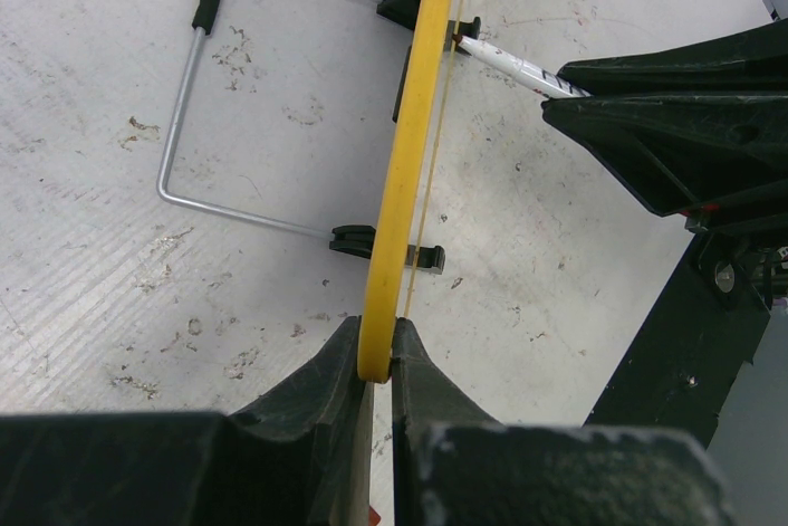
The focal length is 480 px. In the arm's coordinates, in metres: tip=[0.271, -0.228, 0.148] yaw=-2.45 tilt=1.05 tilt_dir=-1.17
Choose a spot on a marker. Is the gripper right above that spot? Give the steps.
Marker: at (529, 75)
Spot straight below the gripper: (280, 323)
Error right in the picture ~ 0.080 m
Error up in the picture ~ 0.111 m
Picture right, in the arm's axes = (cos(yaw), sin(yaw)) = (cos(-2.45), sin(-2.45)) = (-0.770, -0.638)
Picture up, in the arm's axes = (-sin(yaw), cos(yaw)) = (0.638, -0.770)
Move = error right * picture right + error up * picture up = 0.080 * (-0.770, -0.638) + 0.111 * (0.638, -0.770) = (0.009, -0.137) m
New position = tip + move = (0.271, -0.228) + (0.009, -0.137) = (0.280, -0.365) m
Distance to move = sqrt(0.009**2 + (-0.137)**2) = 0.137 m
Lined up (within 0.02 m)? 0.137 >= 0.02, so no
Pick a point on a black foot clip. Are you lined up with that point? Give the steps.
Black foot clip: at (352, 242)
Spot straight below the gripper: (280, 323)
Error right in the picture ~ 0.037 m
Error up in the picture ~ 0.047 m
Picture right, in the arm's axes = (cos(yaw), sin(yaw)) = (cos(-2.45), sin(-2.45)) = (-0.770, -0.638)
Picture up, in the arm's axes = (-sin(yaw), cos(yaw)) = (0.638, -0.770)
Move = error right * picture right + error up * picture up = 0.037 * (-0.770, -0.638) + 0.047 * (0.638, -0.770) = (0.001, -0.060) m
New position = tip + move = (0.271, -0.228) + (0.001, -0.060) = (0.272, -0.288) m
Distance to move = sqrt(0.001**2 + (-0.060)**2) = 0.060 m
Lined up (within 0.02 m)? 0.060 >= 0.02, so no
